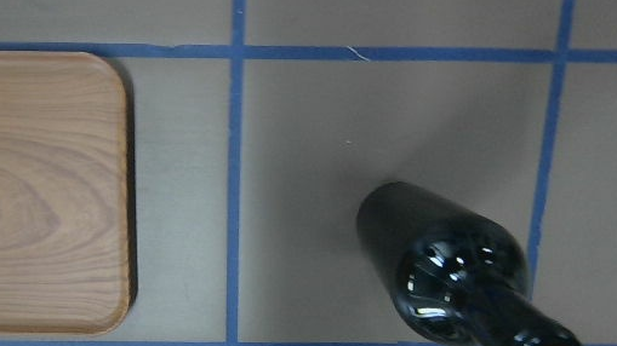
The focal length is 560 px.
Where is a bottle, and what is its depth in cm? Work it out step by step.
Location: (451, 267)
Opposite edges: (443, 342), (505, 230)
Span in the image = sqrt((505 - 443)^2 + (342 - 230)^2) = 128 px
True span: about 6.8 cm
Distance from the camera = focal length * true span / span in the image = 560 * 6.8 / 128 = 29.8 cm
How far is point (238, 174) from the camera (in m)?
0.44
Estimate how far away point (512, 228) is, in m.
0.45
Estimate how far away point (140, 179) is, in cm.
44.5
